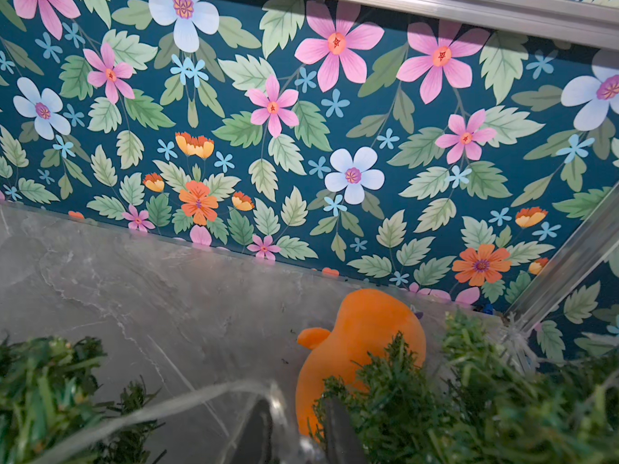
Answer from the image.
Estimate the distance between the camera and point column 234, row 229.
A. 27.5cm B. 54.8cm
B
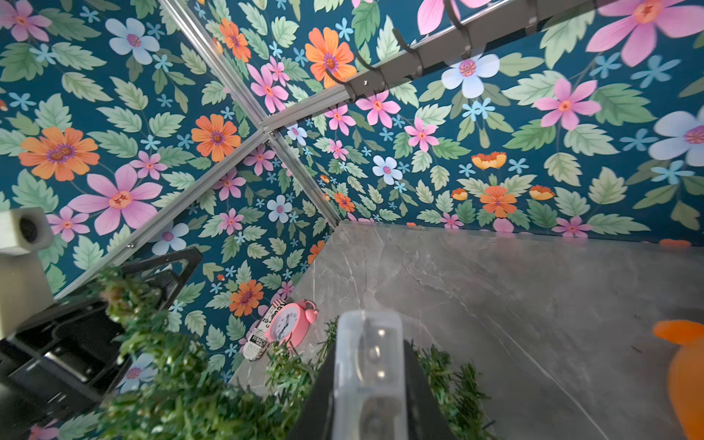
Estimate the distance between the camera and point column 294, row 333.
A. 62.7cm B. 101.4cm
A
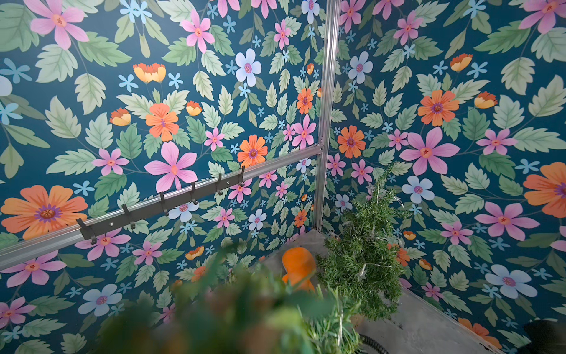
Estimate the distance between the camera and point column 366, row 122.
A. 46.8cm B. 70.0cm C. 104.5cm D. 31.3cm
B
